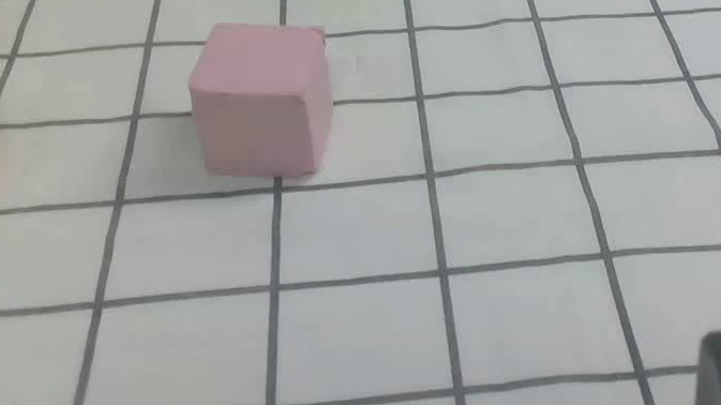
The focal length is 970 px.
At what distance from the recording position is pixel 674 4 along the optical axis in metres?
0.36

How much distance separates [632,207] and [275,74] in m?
0.12

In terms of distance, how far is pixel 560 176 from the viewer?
0.30 meters

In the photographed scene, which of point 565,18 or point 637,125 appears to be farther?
point 565,18

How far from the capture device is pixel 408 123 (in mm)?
326

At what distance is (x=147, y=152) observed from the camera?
1.069 ft

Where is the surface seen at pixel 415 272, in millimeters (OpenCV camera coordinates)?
(16, 20, 280)

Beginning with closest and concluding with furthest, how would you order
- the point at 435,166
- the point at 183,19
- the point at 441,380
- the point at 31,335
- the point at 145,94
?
the point at 441,380 < the point at 31,335 < the point at 435,166 < the point at 145,94 < the point at 183,19

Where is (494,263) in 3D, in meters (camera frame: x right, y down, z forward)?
(0.039, 0.018, 0.280)

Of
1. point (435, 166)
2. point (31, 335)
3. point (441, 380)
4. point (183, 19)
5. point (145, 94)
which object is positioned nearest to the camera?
point (441, 380)

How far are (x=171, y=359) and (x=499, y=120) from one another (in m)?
0.13

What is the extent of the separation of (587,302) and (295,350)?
0.267 ft

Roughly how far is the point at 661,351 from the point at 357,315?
0.08 m

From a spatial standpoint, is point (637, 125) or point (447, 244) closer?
point (447, 244)

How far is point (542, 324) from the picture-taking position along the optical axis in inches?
10.38

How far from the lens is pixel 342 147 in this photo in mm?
321

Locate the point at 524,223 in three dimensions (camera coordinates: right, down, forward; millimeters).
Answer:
(49, 6, 290)

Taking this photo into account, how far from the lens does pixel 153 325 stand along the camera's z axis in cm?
27.5

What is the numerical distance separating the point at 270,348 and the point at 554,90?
0.451ft

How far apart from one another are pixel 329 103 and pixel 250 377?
10.1 cm

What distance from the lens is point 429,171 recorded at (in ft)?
1.01

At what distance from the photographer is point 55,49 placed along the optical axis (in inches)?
14.59

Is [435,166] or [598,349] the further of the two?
[435,166]
